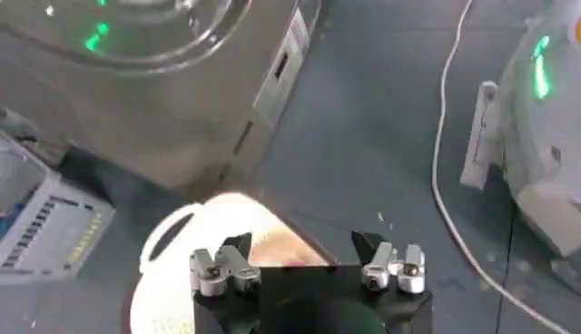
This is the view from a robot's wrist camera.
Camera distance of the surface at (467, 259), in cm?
46.6
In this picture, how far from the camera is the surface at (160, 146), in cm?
44.1
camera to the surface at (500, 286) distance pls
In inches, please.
17.2
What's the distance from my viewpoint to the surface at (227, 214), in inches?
18.5
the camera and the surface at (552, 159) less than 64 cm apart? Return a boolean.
true
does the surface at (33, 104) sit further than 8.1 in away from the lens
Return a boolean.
true
